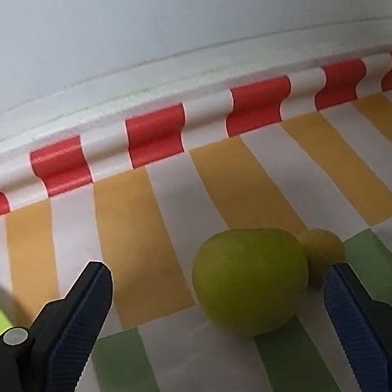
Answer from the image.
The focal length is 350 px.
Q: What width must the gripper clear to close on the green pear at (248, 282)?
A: 4.6 centimetres
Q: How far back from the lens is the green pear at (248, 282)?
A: 12.4 centimetres
